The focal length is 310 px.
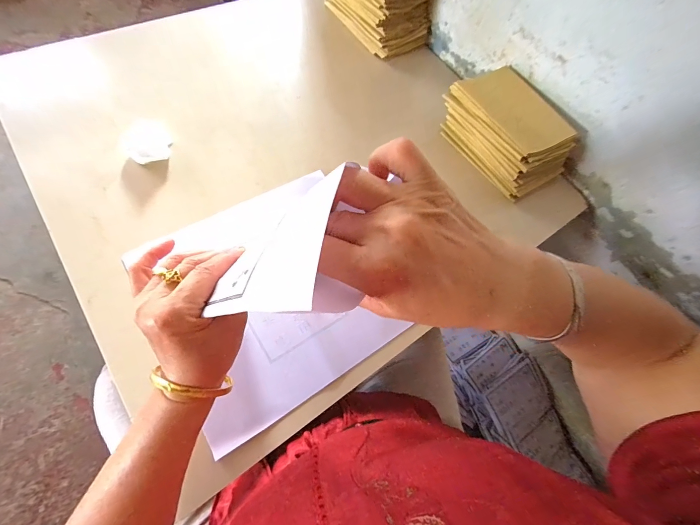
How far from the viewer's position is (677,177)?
19.52 inches

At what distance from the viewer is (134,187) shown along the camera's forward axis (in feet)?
1.617

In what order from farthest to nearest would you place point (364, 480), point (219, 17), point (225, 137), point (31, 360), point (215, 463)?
1. point (31, 360)
2. point (219, 17)
3. point (225, 137)
4. point (215, 463)
5. point (364, 480)

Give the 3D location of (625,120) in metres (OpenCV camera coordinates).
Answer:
(0.454, -0.234, 0.516)

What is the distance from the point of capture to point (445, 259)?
0.534 feet

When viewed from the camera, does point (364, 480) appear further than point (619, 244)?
No

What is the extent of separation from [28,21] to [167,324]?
2.164 meters

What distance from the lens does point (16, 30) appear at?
141.4 centimetres

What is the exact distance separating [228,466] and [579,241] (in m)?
0.761

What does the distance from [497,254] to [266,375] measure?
0.336m

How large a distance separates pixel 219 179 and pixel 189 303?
0.365 meters

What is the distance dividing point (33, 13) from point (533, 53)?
217.3cm

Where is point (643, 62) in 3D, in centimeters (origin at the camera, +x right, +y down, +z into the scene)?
(46.0, -31.4, 49.1)

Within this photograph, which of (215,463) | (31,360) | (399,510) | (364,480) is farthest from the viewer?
(31,360)

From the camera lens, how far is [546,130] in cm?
55.1

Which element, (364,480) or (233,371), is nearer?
(364,480)

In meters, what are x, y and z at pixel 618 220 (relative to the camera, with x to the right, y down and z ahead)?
(0.520, -0.082, 0.607)

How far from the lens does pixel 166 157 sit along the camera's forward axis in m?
0.512

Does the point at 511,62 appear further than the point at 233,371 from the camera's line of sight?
Yes

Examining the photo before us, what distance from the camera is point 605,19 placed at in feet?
1.679

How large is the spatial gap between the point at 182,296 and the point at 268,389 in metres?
0.233

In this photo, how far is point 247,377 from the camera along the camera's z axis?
0.402m

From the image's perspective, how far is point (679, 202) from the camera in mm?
512
